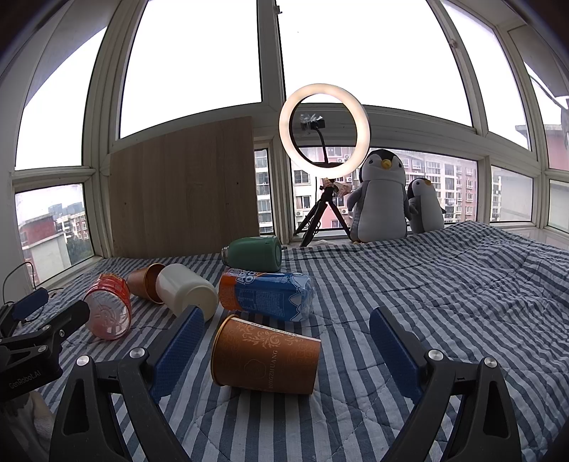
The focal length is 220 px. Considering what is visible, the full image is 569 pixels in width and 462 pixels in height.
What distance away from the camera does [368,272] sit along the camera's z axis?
0.415 metres

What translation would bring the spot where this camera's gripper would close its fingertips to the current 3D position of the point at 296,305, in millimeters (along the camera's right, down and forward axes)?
(11, 34, 129)

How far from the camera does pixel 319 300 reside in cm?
33.5

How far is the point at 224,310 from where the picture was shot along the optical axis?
0.326 metres

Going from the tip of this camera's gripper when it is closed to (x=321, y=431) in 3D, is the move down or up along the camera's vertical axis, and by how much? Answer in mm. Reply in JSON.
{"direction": "down", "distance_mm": 110}

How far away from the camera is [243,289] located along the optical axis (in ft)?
0.942

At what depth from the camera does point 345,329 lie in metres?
0.258

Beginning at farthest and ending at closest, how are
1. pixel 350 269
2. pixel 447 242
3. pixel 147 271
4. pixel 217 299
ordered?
pixel 447 242, pixel 350 269, pixel 147 271, pixel 217 299

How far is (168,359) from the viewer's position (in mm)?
69

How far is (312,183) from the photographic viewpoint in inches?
27.34

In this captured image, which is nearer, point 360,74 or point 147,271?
point 147,271

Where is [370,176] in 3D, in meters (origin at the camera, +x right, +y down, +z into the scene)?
(0.247, -0.204, 0.589)

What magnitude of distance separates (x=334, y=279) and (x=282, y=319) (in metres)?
0.164

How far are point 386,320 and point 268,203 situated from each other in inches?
25.56

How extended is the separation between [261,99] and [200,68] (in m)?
0.280

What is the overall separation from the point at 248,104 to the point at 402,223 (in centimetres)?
59.4

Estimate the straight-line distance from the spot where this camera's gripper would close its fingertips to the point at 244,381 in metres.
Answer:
0.089

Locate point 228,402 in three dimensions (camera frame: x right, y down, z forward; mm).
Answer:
(-52, 143, 159)

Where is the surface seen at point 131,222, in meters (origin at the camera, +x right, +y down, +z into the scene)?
(-0.522, -0.081, 0.605)

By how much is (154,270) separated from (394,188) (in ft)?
2.079

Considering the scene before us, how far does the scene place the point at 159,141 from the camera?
0.562 meters

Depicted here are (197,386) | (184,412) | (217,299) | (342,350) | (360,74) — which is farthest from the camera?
(360,74)

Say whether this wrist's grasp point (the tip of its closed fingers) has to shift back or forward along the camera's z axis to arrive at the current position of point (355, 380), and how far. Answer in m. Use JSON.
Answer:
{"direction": "forward", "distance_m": 0.045}

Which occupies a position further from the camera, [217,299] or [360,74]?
[360,74]

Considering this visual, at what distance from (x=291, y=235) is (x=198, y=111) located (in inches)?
20.95

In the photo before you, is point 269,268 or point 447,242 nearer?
point 269,268

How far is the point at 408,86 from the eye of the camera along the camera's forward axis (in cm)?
57.8
